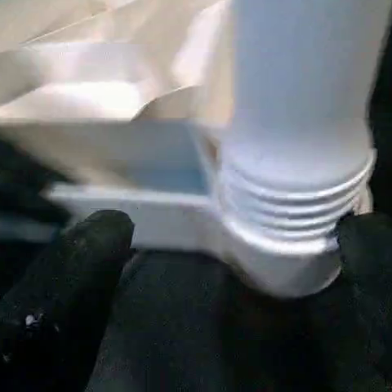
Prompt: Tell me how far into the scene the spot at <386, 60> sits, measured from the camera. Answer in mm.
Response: 238mm

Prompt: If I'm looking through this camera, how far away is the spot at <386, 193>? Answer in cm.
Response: 14.5cm

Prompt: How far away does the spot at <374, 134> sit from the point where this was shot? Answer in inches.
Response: 6.9in

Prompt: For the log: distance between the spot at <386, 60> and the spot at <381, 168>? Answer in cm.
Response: 13.3cm

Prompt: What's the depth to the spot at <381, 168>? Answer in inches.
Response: 6.1in

